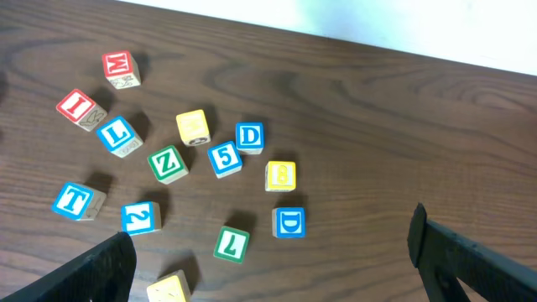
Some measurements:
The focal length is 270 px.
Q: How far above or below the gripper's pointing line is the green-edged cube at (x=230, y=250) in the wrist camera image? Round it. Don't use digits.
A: Down: thirteen centimetres.
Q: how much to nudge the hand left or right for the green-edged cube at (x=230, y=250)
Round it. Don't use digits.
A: Left: four centimetres.
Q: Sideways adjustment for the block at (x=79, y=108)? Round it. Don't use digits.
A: Left: twenty centimetres.
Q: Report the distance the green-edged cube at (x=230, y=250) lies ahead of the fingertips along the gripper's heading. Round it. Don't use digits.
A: Fourteen centimetres.
